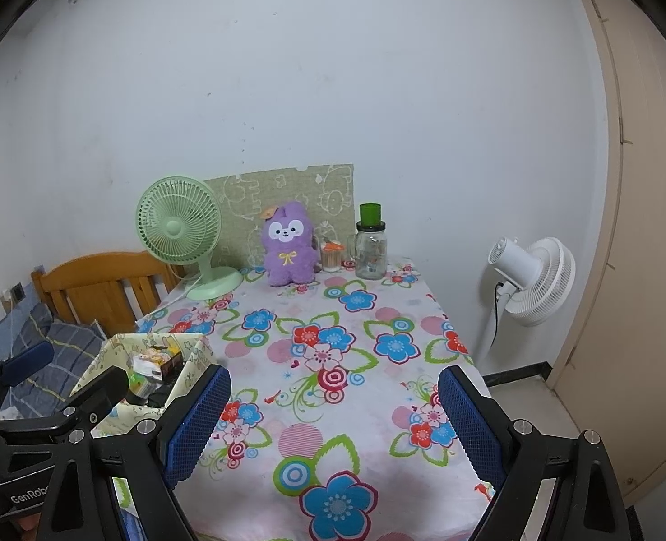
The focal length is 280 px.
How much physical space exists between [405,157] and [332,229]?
0.298 m

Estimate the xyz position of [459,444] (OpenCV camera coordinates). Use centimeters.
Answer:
(16.1, 21.7, 27.4)

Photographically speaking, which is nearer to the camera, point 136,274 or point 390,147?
point 390,147

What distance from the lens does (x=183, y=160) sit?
0.688 metres

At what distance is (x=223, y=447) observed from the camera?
0.956 feet

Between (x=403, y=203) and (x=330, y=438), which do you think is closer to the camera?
(x=330, y=438)

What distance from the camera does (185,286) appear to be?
74.5 centimetres

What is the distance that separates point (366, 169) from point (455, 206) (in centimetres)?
29.6

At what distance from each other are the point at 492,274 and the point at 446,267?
0.636ft

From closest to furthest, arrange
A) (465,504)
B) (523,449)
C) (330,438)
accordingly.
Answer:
(523,449) < (465,504) < (330,438)

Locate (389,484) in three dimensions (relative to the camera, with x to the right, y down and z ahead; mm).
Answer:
(64, 239, 240)

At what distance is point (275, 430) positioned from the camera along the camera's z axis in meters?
0.321

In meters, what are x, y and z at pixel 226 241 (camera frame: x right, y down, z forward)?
(-0.324, -0.093, 0.801)

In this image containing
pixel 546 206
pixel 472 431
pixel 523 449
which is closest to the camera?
pixel 523 449

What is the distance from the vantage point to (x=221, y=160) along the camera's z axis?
0.701 m

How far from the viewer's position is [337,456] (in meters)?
0.283

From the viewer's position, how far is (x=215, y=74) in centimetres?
58.7

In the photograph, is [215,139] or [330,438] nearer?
[330,438]

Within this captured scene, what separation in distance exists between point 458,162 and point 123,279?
3.918 ft

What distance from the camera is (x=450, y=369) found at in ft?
0.330

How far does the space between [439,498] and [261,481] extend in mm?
207

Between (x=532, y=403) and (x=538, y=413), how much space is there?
7.4 centimetres

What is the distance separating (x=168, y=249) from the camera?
0.565 metres
